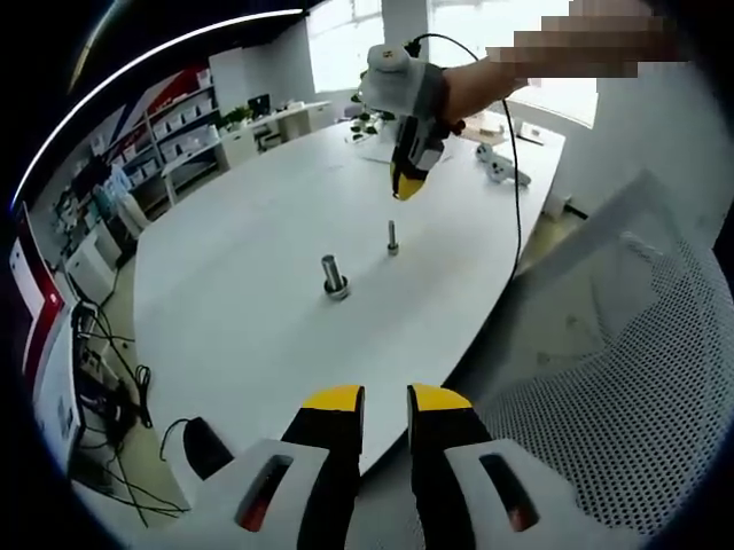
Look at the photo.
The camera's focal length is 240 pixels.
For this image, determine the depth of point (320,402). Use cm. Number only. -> 8.9
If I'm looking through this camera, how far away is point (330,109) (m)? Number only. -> 2.848
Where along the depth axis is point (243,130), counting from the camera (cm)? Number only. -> 218.7
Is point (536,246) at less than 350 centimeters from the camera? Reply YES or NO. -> YES.
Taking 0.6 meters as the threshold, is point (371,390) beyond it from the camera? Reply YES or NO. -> NO.
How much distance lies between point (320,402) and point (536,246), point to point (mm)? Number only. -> 1836
